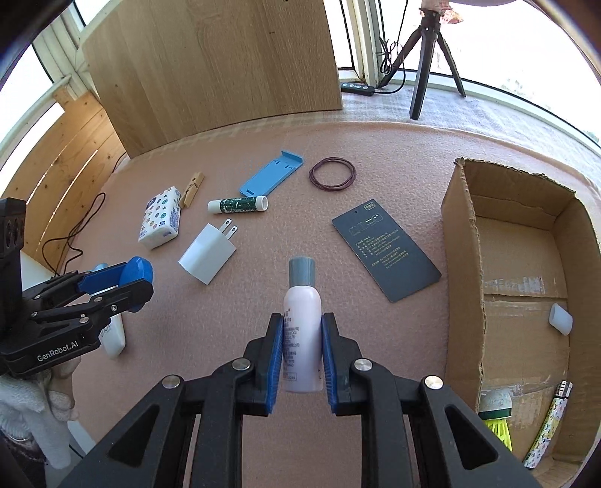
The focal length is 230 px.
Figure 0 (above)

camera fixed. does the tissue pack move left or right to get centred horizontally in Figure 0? right
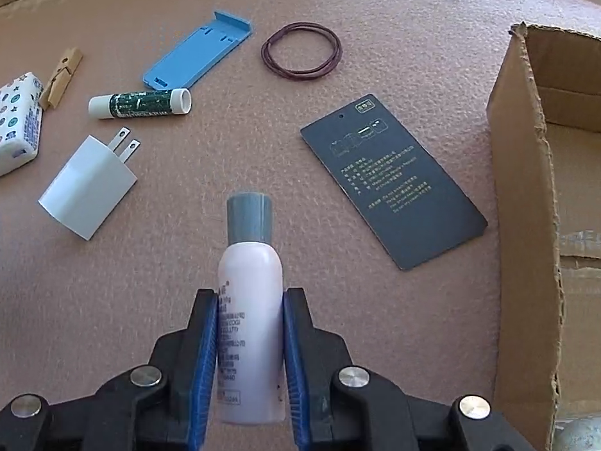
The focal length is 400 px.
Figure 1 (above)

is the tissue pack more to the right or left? left
